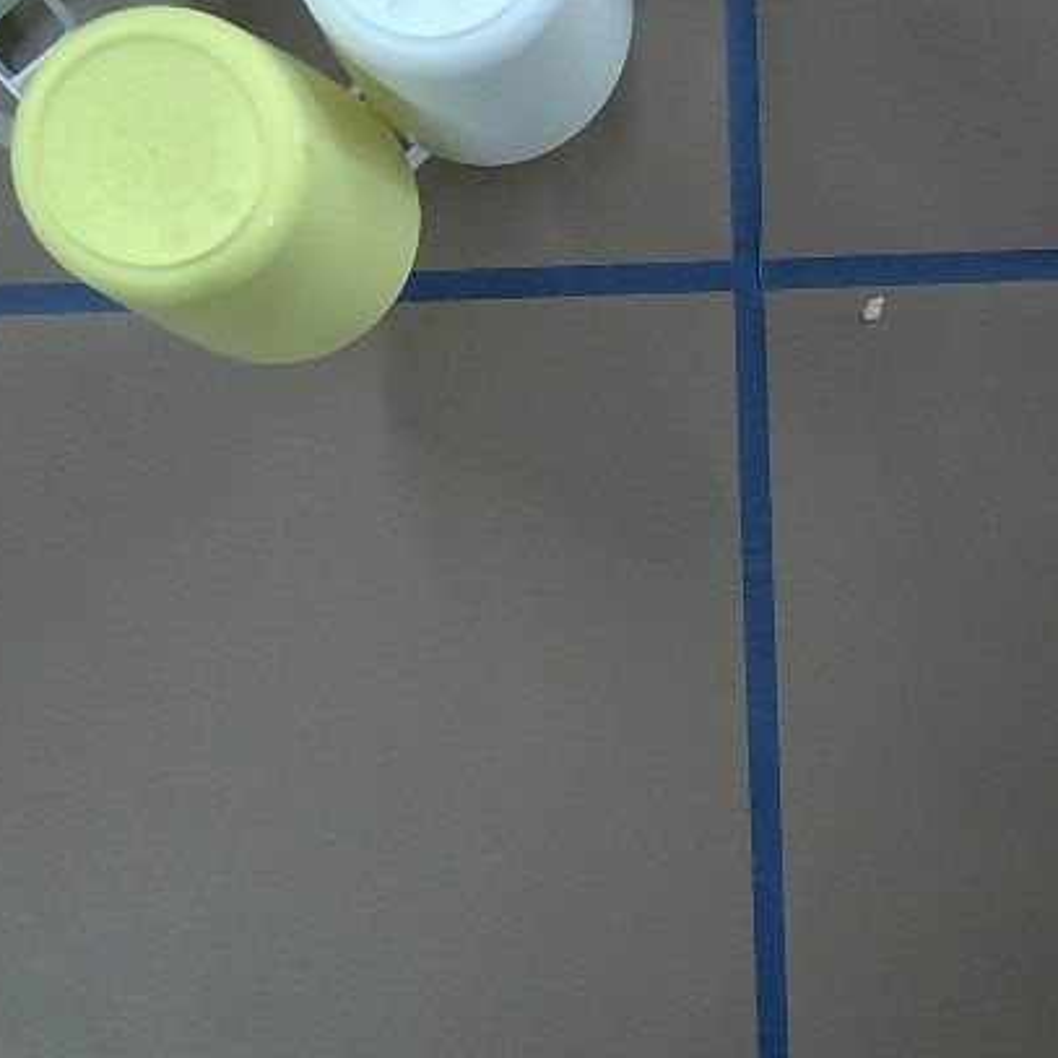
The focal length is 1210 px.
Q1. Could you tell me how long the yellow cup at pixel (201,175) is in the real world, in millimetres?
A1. close to 96 mm

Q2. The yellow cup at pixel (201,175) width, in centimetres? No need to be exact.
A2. It's about 6 cm across.

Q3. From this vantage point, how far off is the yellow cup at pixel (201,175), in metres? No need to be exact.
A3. Roughly 0.23 m.

